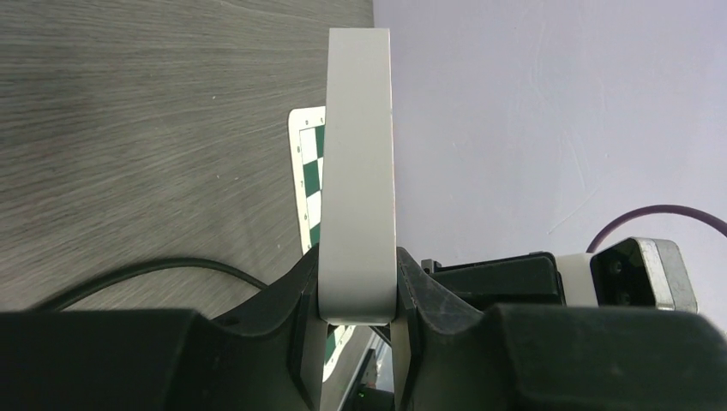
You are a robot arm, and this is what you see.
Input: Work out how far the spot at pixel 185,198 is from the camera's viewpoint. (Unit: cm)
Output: 24.9 cm.
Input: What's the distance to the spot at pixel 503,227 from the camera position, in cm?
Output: 72.1 cm.
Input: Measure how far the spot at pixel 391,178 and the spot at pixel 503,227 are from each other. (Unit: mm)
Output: 663 mm.
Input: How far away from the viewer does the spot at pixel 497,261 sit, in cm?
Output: 23.3 cm.
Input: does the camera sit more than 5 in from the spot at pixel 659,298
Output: Yes.
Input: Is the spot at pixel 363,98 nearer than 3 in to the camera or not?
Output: No.
